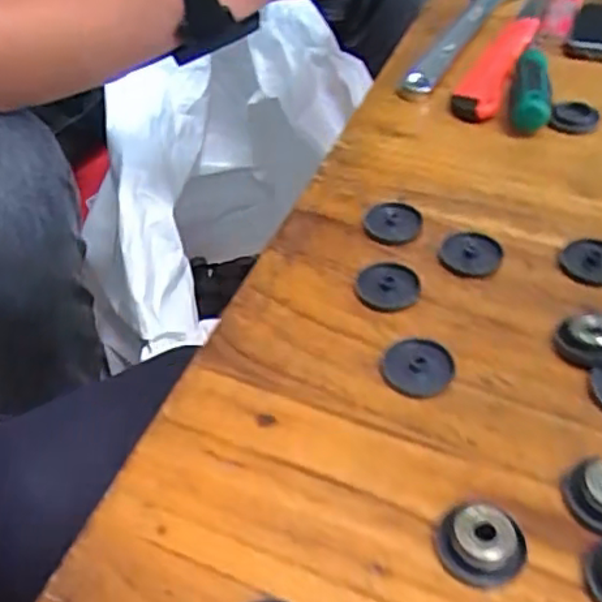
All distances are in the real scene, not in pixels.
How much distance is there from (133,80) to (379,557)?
57.0 cm

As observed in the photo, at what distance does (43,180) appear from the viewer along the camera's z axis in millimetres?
488

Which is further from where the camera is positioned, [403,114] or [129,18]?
[403,114]

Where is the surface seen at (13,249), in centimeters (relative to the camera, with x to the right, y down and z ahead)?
(-18.9, -3.4, 46.9)

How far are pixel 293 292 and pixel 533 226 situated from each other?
140 mm

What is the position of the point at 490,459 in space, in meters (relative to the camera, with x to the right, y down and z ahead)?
(0.080, 0.067, 0.314)

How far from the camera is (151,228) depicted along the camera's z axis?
24.83 inches

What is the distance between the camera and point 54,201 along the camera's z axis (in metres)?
0.49

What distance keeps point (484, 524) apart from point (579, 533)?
40mm

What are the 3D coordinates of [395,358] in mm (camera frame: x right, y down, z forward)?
(44, 27, 345)

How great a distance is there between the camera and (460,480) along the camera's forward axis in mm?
308

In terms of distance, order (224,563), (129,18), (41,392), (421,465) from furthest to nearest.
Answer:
(41,392) → (129,18) → (421,465) → (224,563)

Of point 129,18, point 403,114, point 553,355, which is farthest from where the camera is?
point 403,114

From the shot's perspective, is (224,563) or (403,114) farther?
(403,114)

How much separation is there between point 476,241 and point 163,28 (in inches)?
9.14

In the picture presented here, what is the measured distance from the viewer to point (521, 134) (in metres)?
0.47

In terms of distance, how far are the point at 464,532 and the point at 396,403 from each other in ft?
0.23

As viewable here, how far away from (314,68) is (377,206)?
0.911 ft

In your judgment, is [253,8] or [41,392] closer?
[253,8]

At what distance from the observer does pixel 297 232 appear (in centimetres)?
41.8

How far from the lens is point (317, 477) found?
30.8cm

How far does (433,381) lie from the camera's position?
1.109 ft

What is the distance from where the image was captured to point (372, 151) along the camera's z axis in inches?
18.25
